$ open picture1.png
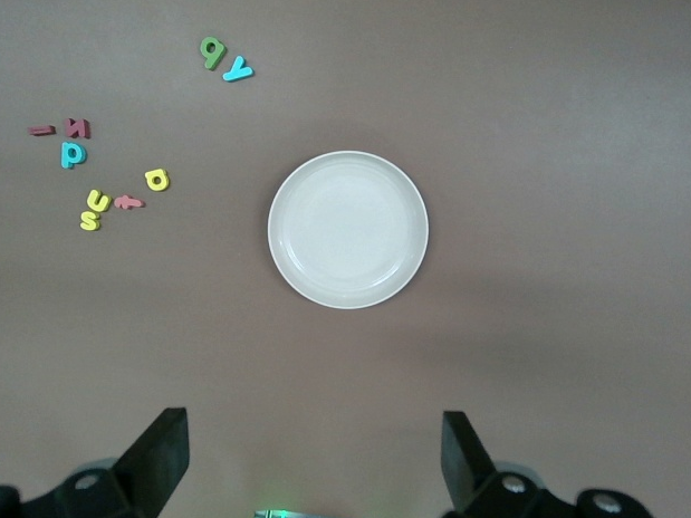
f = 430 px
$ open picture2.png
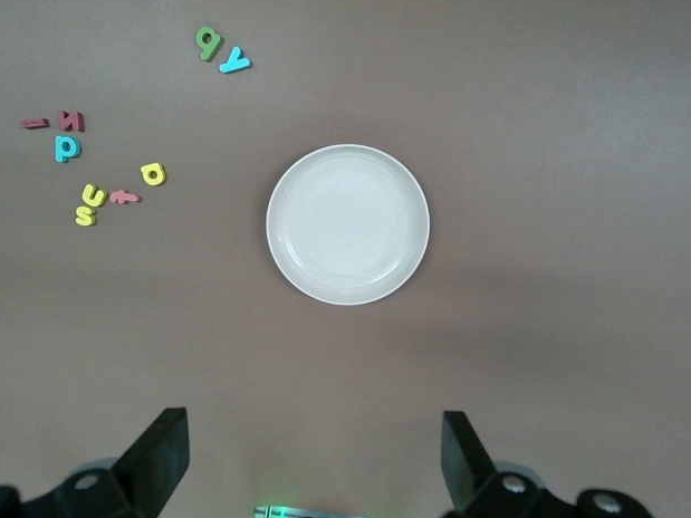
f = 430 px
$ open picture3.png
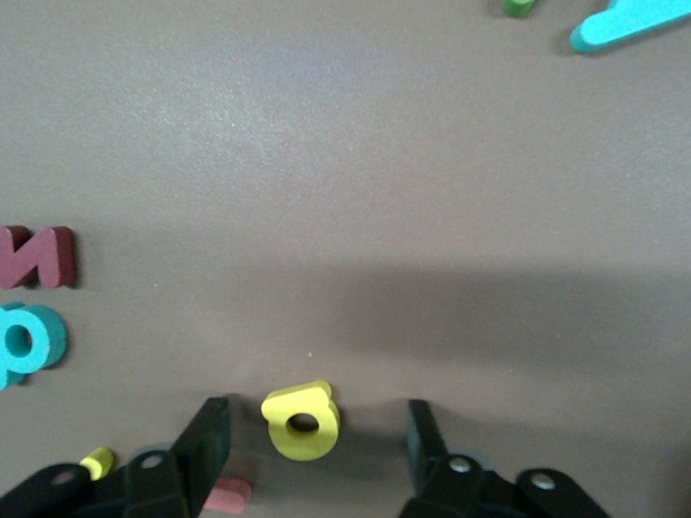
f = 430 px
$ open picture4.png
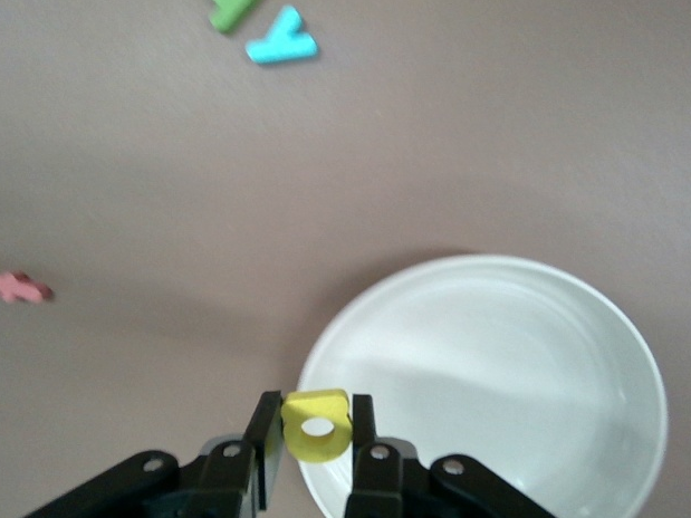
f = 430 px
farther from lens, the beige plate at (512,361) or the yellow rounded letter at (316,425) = The beige plate.
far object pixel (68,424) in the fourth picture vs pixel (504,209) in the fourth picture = Pixel (68,424) in the fourth picture.
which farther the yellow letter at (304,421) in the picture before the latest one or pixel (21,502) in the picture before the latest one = The yellow letter at (304,421) in the picture before the latest one.
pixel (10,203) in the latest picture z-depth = 10 inches.
